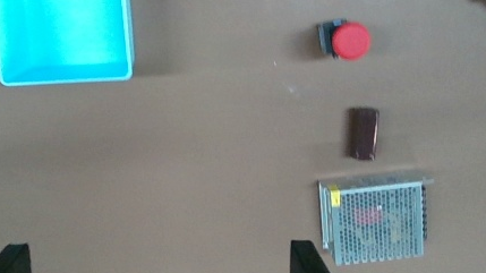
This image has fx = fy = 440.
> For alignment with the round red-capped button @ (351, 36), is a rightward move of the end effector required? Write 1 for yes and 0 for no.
1
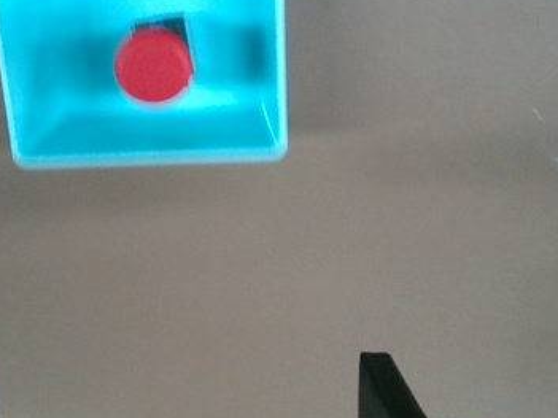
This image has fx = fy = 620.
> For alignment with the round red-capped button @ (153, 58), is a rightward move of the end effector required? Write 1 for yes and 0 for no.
0
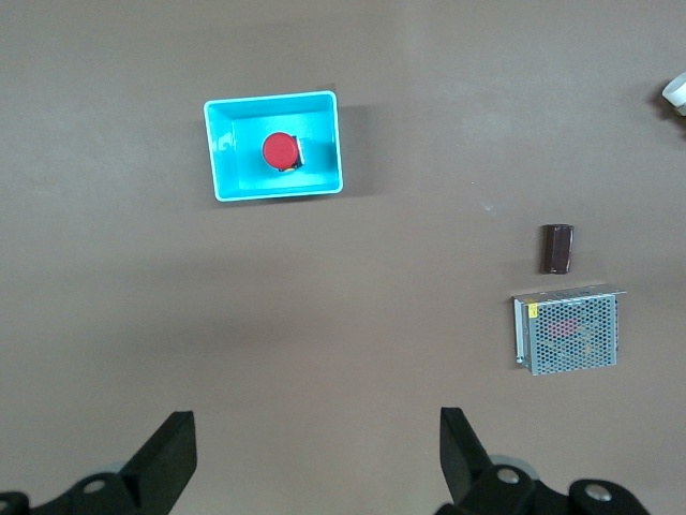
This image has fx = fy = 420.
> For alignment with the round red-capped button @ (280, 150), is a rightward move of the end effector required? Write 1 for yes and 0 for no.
0
